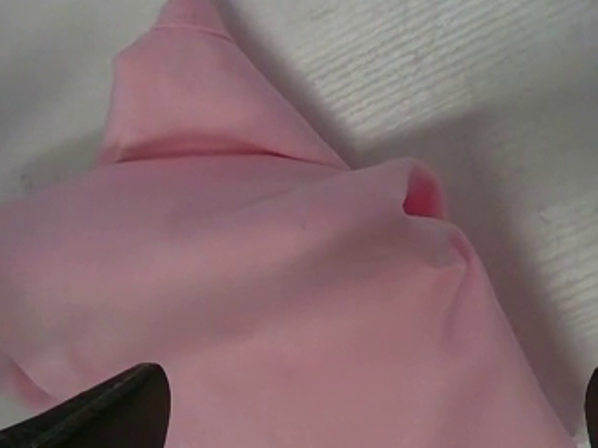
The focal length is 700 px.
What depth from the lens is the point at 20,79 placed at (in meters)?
0.303

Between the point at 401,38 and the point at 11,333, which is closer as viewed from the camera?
the point at 401,38

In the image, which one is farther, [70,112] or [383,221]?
[70,112]

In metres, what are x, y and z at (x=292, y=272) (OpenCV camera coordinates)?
(-0.001, 0.014, 0.200)

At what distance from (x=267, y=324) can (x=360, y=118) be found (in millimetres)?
79

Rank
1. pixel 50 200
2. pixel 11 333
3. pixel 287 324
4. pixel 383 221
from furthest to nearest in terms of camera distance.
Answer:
pixel 11 333, pixel 50 200, pixel 287 324, pixel 383 221

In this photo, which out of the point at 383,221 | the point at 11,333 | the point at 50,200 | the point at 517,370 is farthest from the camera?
the point at 11,333

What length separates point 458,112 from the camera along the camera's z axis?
23.4 cm

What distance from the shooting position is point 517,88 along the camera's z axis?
224 mm

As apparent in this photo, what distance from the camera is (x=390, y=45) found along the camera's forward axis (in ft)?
0.777

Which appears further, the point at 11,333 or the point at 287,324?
the point at 11,333

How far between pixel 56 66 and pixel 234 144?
9.4 cm

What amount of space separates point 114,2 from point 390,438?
187 mm

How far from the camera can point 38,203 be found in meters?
0.263

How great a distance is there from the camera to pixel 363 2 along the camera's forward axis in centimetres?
23.6

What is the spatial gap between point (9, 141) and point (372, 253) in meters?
0.195

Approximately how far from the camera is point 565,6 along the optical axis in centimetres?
21.1

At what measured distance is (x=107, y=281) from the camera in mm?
229

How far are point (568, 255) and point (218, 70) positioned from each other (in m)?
0.134

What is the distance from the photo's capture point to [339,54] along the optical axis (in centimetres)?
24.5

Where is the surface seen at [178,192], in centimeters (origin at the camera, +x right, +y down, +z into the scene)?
(-3.7, -0.9, 22.8)

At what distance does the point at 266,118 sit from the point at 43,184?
0.411ft

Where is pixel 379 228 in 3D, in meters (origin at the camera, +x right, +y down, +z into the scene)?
(0.021, 0.001, 0.179)
